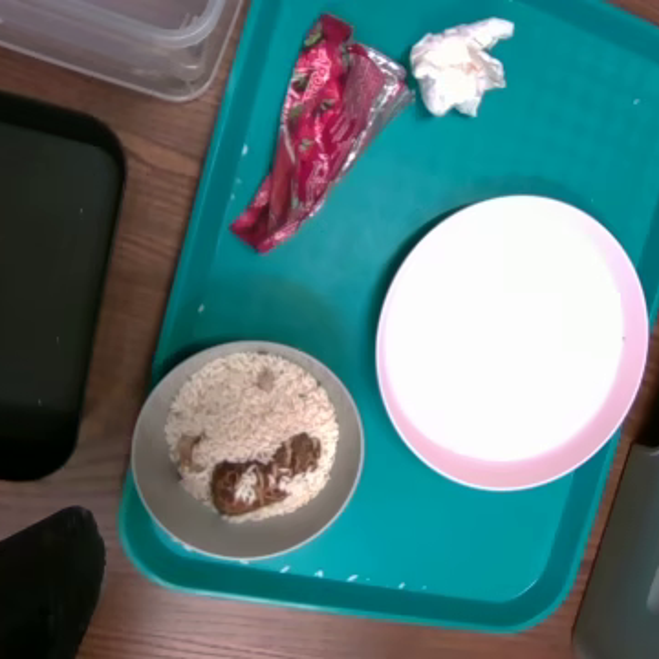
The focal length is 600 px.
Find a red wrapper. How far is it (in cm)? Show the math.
Pixel: (346, 94)
Edge pixels: (233, 229), (372, 50)
Apparent size = √((372 − 233)² + (229 − 50)²) = 227 px
True size ≈ 12.5 cm
Depth = focal length × true size / apparent size = 600 × 12.5 / 227 = 33.0 cm
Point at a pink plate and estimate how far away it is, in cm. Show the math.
Pixel: (515, 310)
Edge pixels: (512, 196), (512, 489)
Apparent size = 489 − 196 = 293 px
True size ≈ 18.9 cm
Depth = focal length × true size / apparent size = 600 × 18.9 / 293 = 38.7 cm
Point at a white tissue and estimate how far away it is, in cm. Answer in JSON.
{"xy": [456, 72], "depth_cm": 33.8}
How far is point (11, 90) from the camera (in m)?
0.31
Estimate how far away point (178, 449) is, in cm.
33.6
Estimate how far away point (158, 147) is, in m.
0.33
